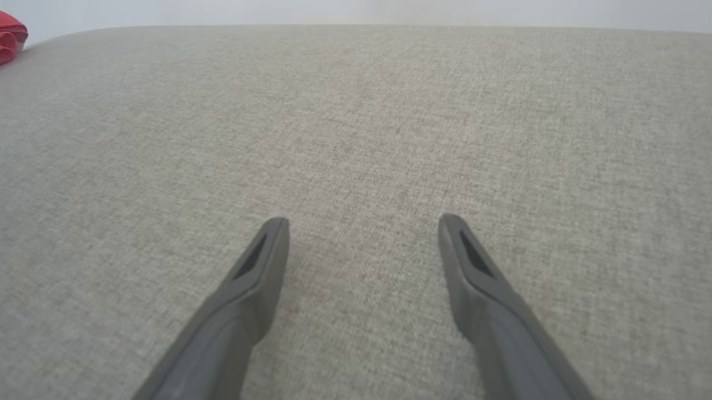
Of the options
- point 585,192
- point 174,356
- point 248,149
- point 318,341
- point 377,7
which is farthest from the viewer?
point 377,7

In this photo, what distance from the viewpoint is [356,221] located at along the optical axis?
117mm

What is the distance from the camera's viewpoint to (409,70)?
0.205 meters

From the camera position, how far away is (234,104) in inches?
7.94

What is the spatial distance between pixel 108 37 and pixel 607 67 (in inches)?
16.67

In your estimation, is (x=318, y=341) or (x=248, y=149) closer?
(x=318, y=341)

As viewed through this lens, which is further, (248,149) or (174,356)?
(248,149)

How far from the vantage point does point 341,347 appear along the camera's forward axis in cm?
8.8

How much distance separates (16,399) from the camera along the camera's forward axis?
0.095m

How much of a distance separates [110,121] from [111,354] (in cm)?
15.0

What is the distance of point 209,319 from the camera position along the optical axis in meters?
0.078

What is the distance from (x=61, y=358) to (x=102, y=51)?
317mm

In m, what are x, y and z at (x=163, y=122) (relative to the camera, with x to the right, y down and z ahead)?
(-0.097, -0.039, 0.196)

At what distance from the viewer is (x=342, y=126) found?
163 millimetres

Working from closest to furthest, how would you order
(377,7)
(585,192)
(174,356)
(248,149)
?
(174,356), (585,192), (248,149), (377,7)

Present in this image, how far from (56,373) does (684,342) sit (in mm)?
154

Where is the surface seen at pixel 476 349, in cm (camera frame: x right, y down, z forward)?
(2.6, 3.2, 7.7)

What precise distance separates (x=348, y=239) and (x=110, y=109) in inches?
7.31

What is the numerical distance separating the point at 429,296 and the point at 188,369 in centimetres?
5.6

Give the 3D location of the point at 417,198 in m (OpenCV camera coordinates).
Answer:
(0.020, 0.000, 0.120)

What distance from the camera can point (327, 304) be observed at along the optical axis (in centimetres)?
9.7

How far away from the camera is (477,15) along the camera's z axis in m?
0.440
